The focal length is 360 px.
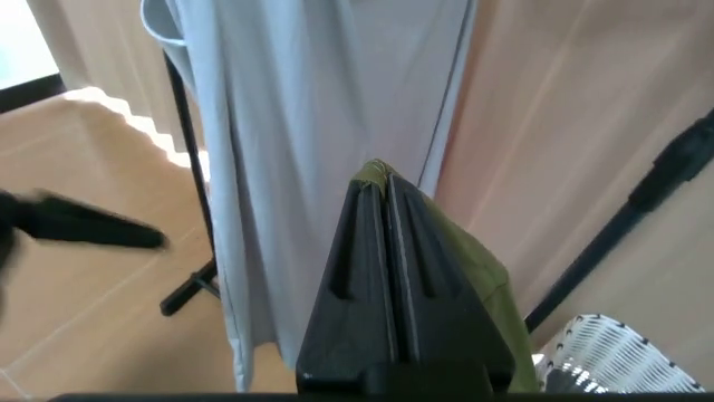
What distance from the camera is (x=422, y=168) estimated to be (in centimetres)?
67.9

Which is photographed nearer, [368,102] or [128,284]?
[368,102]

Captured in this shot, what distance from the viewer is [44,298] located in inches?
36.03

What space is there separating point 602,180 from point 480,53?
0.308m

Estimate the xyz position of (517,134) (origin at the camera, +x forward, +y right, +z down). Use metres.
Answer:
(0.659, 0.290, -0.124)

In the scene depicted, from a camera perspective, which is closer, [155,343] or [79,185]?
[155,343]

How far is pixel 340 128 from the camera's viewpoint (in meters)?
0.430

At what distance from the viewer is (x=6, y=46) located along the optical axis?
1.312 metres

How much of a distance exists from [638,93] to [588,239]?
0.295 meters

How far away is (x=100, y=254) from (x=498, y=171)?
1103mm

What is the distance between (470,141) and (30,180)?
140.5 cm

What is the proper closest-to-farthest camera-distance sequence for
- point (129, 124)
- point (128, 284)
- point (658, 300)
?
point (658, 300)
point (128, 284)
point (129, 124)

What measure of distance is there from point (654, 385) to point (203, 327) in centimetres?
92.5

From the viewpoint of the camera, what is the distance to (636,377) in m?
0.572

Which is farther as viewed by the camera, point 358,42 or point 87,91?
point 87,91

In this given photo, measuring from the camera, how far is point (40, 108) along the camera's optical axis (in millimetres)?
1453

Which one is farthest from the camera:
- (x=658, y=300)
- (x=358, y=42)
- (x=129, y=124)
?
(x=129, y=124)

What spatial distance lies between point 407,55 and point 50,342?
1.029 m

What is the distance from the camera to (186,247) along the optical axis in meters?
1.065

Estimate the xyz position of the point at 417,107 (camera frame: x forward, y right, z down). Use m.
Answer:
(0.540, 0.089, -0.142)

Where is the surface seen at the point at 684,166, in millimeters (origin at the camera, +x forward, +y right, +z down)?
(291, 264, -29)

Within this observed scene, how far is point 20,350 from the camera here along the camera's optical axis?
827 millimetres

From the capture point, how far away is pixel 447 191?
0.819 m
